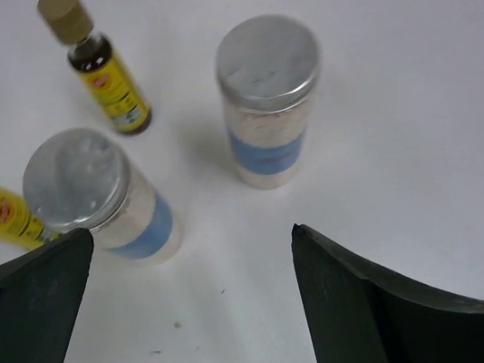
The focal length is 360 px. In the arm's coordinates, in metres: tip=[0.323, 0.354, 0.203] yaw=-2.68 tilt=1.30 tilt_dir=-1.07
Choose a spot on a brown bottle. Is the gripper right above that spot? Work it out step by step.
Brown bottle: pixel (91, 56)
Where the gripper would land: (223, 292)
Offset right in the picture ≈ -0.083 m
Offset up in the picture ≈ 0.153 m
Picture right, in the arm's axes = (cos(yaw), sin(yaw)) = (cos(-2.68), sin(-2.68)) = (-0.895, -0.445)
Picture up, in the arm's axes = (-sin(yaw), cos(yaw)) = (0.445, -0.895)
Move = offset right × picture right + offset up × picture up = -0.083 × (-0.895, -0.445) + 0.153 × (0.445, -0.895) = (0.142, -0.100) m
Target = tip + move = (0.323, 0.354) + (0.142, -0.100) = (0.465, 0.254) m
Length of the move = √(0.142² + (-0.100)²) = 0.174 m
Lined up (within 0.02 m)? 0.174 ≥ 0.02, so no
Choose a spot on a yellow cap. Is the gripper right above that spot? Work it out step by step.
Yellow cap: pixel (60, 6)
Where the gripper would land: (223, 292)
Offset right in the picture ≈ -0.088 m
Offset up in the picture ≈ 0.158 m
Picture right, in the arm's axes = (cos(yaw), sin(yaw)) = (cos(-2.68), sin(-2.68)) = (-0.895, -0.445)
Picture up, in the arm's axes = (-sin(yaw), cos(yaw)) = (0.445, -0.895)
Move = offset right × picture right + offset up × picture up = -0.088 × (-0.895, -0.445) + 0.158 × (0.445, -0.895) = (0.149, -0.102) m
Target = tip + move = (0.323, 0.354) + (0.149, -0.102) = (0.472, 0.252) m
Length of the move = √(0.149² + (-0.102)²) = 0.181 m
Lined up (within 0.02 m)? 0.181 ≥ 0.02, so no
